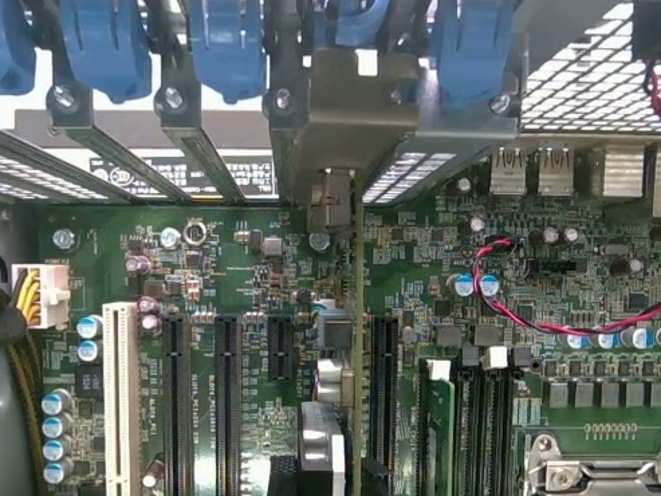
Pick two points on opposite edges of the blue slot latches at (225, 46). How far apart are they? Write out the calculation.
True size ≈ 1.1 cm
Endpoints: (192, 49), (260, 43)
Apparent size = √((260 - 192)² + (49 - 43)²) = 68 px
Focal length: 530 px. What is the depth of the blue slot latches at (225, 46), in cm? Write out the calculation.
Distance from the camera = focal length × true size / apparent size = 530 × 1.1 / 68 = 8.6 cm
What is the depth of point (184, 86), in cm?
9.7
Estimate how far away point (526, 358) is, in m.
0.204
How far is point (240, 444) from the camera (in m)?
0.211
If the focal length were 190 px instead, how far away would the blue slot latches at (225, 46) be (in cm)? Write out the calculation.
Distance from the camera = focal length × true size / apparent size = 190 × 1.1 / 68 = 3.1 cm
